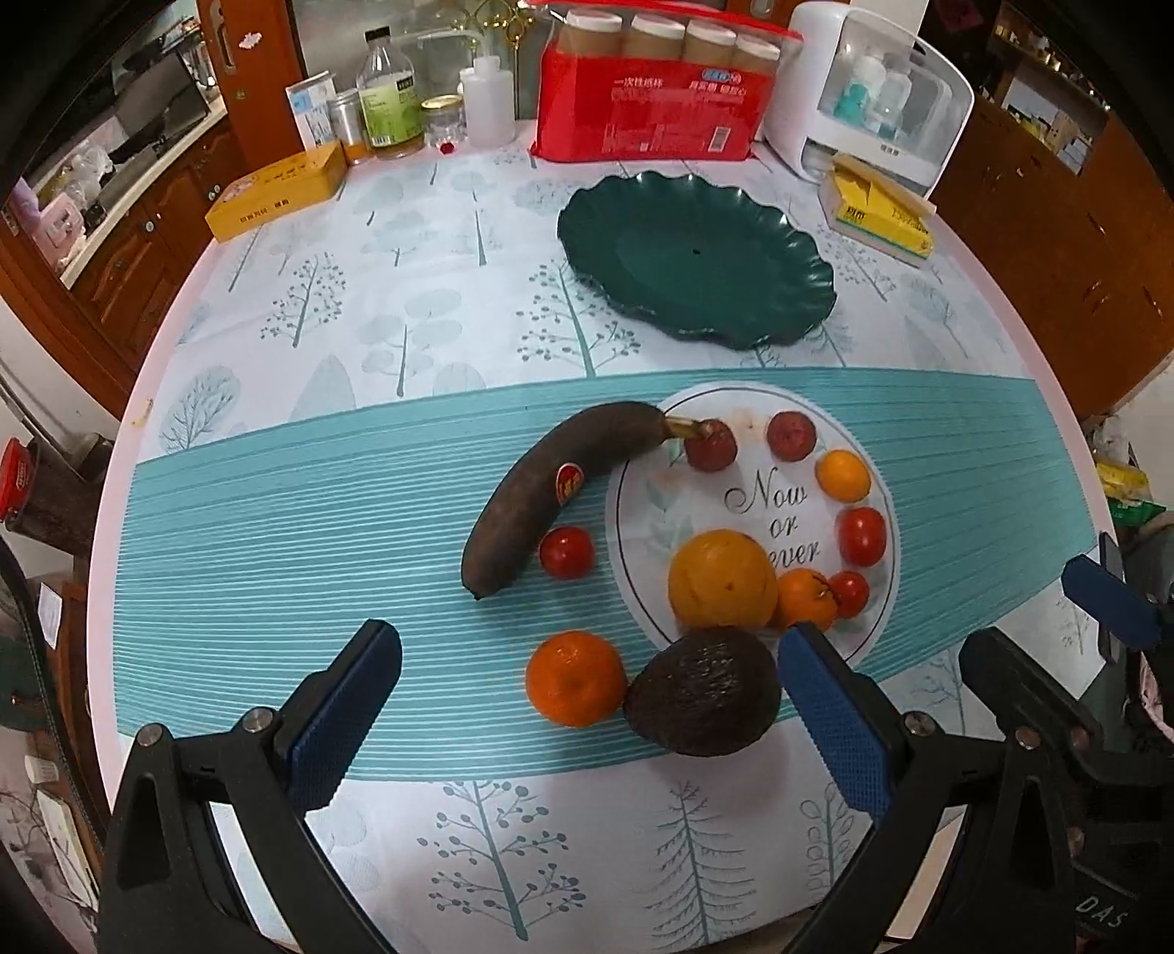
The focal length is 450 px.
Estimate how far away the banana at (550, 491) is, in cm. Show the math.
Physical size ≈ 13.2 cm
Edge pixels: (462, 559), (658, 409)
Size in pixels = √((658 - 462)² + (559 - 409)²) = 247 px
Distance from the camera = focal length · physical size / size in pixels = 450 · 13.2 / 247 = 24.0 cm
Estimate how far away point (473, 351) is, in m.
0.29
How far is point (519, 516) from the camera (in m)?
0.22
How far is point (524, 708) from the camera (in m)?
0.21
